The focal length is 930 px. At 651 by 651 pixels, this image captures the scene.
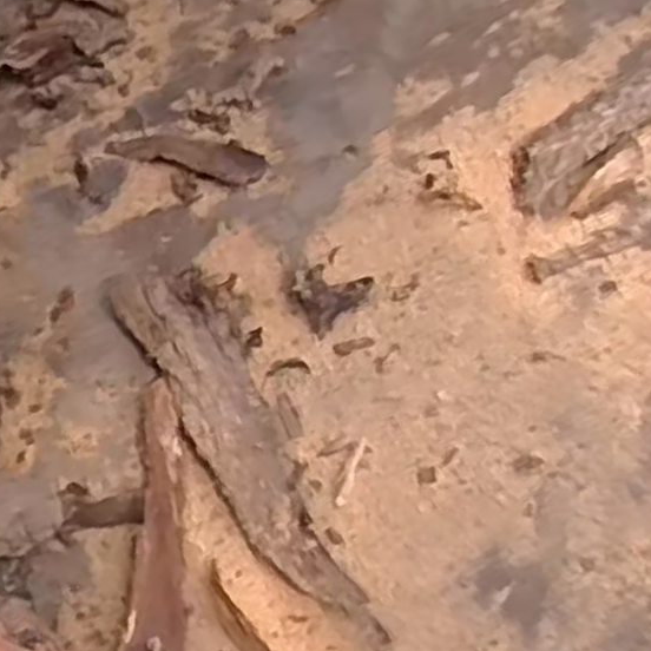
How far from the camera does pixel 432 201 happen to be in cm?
92.0

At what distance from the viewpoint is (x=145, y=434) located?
78.1 centimetres

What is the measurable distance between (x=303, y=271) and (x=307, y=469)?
7.48 inches

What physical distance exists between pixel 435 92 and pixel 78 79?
0.375m

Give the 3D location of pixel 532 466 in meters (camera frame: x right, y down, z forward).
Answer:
(0.175, 0.122, 0.801)

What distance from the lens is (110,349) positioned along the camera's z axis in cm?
82.8

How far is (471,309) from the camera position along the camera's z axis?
864 mm

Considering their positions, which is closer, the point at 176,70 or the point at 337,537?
the point at 337,537

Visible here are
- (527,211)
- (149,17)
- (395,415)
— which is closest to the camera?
(395,415)

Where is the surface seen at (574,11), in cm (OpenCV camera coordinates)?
(27.9, -35.4, 109.9)

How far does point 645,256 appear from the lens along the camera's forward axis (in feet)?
2.976

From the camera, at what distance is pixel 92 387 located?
810 mm

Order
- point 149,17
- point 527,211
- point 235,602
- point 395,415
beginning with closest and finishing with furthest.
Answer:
1. point 235,602
2. point 395,415
3. point 527,211
4. point 149,17

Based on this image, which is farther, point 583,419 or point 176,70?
point 176,70

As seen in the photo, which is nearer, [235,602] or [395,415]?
[235,602]

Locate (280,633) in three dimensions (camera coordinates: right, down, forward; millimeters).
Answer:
(-37, 244, 718)

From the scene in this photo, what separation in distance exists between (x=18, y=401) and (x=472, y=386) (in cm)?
40.0

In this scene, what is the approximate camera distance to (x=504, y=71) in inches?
40.00

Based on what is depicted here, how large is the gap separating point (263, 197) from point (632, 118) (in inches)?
15.19

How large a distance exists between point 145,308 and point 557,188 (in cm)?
42.0

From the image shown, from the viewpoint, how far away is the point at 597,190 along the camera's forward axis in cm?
93.4

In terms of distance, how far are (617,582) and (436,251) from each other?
335mm

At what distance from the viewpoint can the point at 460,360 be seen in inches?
33.11
